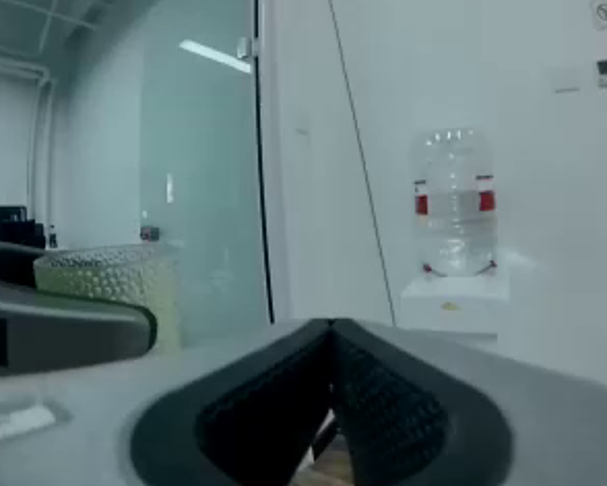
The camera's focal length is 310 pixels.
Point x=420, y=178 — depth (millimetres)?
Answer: 904 millimetres
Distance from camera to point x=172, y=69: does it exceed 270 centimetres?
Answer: Nope
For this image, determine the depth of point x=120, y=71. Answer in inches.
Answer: 68.9 inches
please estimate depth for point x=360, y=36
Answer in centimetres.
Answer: 111.0 centimetres
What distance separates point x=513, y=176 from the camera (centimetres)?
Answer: 91.7 centimetres
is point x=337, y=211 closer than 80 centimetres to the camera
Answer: Nope
